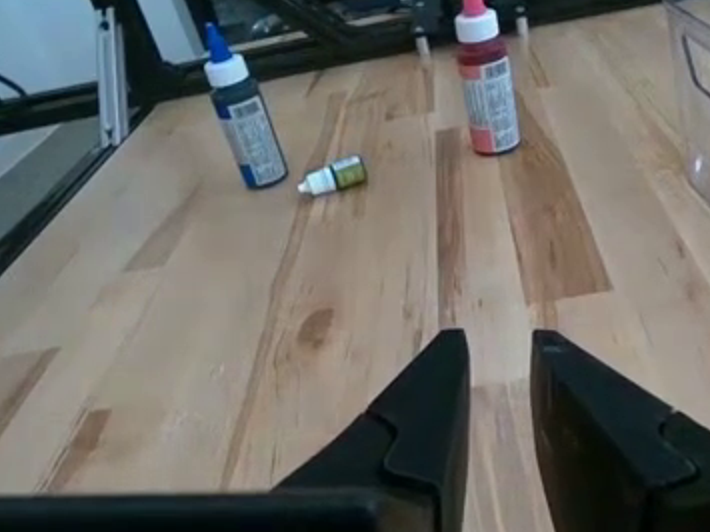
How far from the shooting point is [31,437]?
33.8 centimetres

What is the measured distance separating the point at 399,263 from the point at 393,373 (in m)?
0.088

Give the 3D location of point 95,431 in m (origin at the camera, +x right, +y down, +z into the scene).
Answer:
(-0.123, 0.079, 0.329)

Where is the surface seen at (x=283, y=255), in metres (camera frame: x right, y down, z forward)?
(-0.044, -0.007, 0.418)

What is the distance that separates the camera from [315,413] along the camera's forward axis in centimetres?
29.7

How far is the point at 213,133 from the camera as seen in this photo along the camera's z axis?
0.646 meters

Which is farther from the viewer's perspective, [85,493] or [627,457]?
[85,493]

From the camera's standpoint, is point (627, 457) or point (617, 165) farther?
point (617, 165)

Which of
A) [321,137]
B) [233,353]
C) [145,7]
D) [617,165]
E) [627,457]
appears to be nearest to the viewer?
[627,457]

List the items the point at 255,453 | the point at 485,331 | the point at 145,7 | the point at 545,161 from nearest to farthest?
the point at 255,453 → the point at 485,331 → the point at 545,161 → the point at 145,7

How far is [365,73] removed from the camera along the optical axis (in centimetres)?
68.2

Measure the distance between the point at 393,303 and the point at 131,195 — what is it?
313 millimetres

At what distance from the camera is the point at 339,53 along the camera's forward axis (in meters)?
0.726

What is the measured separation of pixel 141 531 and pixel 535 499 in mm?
219

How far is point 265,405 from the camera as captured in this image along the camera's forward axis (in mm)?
311

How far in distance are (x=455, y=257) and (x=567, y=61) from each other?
1.002ft

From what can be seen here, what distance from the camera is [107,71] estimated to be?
725mm

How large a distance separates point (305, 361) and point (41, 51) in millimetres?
2725

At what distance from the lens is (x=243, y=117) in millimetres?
474

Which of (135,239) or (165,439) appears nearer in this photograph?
(165,439)

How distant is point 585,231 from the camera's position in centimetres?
35.1

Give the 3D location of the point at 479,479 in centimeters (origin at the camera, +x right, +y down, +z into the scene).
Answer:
(4.7, 8.1, 24.4)
